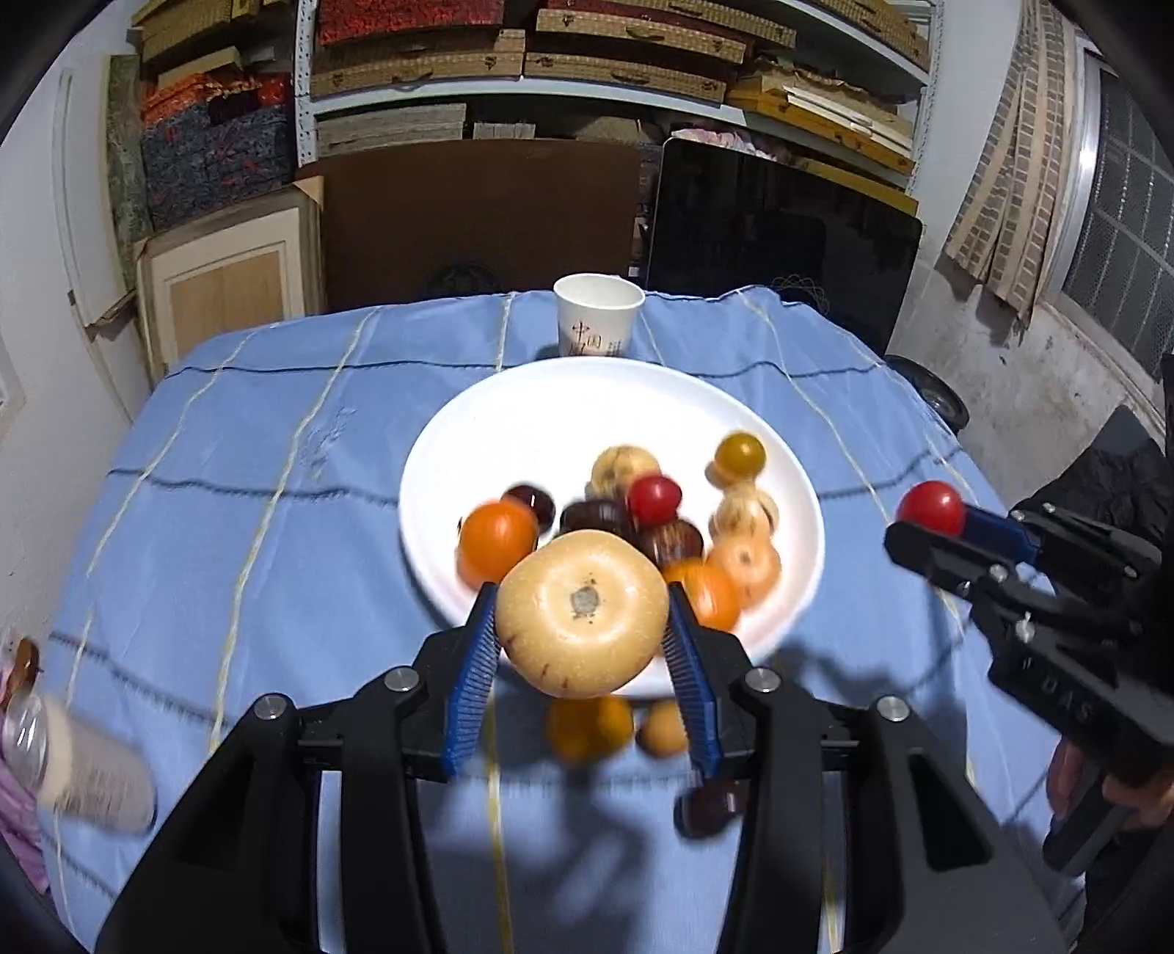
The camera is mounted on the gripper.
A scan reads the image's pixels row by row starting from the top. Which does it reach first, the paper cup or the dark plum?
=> The paper cup.
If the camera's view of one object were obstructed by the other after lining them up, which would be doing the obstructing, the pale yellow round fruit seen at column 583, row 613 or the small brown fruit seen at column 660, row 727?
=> The pale yellow round fruit.
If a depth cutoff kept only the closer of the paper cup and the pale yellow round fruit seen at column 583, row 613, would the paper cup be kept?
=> No.
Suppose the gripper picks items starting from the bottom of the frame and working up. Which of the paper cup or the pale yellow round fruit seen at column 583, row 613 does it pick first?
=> The pale yellow round fruit.
